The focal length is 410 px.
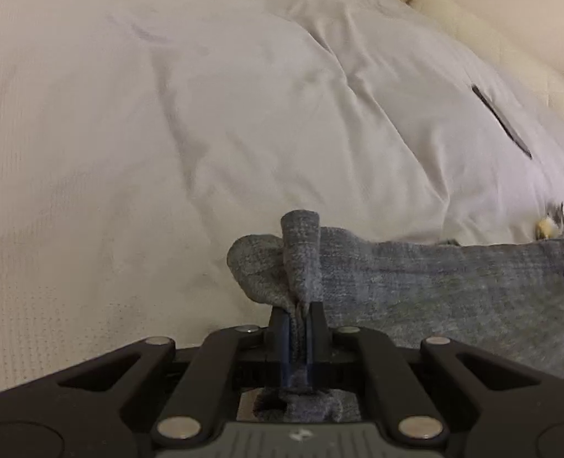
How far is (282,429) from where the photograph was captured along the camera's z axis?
6.2 cm

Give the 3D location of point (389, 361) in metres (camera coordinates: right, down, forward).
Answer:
(0.023, 0.029, 0.084)

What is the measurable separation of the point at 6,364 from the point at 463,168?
1.699 feet

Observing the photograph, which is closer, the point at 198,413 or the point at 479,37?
the point at 198,413

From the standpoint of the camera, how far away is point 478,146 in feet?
1.703

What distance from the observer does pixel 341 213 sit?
0.347m

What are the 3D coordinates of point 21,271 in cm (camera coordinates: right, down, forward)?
(-12.6, 2.2, 17.0)

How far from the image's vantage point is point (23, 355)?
0.451ft

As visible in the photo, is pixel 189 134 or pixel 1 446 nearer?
pixel 1 446

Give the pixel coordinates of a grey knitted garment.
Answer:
[447, 289]

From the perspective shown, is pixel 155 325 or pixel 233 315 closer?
pixel 155 325

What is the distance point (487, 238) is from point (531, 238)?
108mm

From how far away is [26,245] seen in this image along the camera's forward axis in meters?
0.183

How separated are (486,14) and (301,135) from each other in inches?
56.90

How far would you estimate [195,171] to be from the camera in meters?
0.300

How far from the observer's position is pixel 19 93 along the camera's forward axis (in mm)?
256

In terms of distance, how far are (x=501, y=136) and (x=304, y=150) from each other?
0.365m

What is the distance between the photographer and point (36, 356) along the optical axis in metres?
0.141

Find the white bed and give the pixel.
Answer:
[60, 133]
